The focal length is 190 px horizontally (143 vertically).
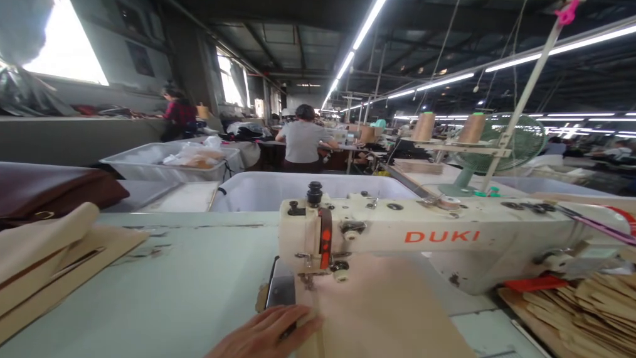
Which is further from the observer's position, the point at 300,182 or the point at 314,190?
the point at 300,182

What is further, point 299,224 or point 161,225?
point 161,225

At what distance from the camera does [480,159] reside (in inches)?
32.39

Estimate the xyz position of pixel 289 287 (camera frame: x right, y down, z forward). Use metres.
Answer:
(-0.048, 0.247, 0.321)

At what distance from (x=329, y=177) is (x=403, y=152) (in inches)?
25.77

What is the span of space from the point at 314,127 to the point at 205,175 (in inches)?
40.25

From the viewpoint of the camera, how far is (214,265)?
380mm

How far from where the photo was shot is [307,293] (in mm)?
308

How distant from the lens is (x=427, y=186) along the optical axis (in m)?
1.011

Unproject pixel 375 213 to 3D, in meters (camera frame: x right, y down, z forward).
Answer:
(0.072, 0.057, 0.230)

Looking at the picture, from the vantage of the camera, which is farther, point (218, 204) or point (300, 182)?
point (300, 182)

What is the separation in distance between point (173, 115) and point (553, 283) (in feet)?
14.879

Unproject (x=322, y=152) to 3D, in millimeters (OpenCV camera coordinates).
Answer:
(74, -403, 2335)

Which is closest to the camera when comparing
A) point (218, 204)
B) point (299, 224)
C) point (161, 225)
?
point (299, 224)

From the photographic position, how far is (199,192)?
31.81 inches

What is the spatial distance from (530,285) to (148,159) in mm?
2215

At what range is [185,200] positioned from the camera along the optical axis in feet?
2.428

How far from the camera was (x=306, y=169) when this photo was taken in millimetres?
2028

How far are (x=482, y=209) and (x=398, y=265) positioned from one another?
22.8 cm

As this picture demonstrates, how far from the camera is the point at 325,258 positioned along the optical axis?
0.619ft

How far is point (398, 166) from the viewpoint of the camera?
4.475 ft

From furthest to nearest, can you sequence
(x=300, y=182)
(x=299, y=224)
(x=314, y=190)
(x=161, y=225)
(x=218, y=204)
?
(x=300, y=182) → (x=218, y=204) → (x=161, y=225) → (x=314, y=190) → (x=299, y=224)

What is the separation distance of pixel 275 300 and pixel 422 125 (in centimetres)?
66.7
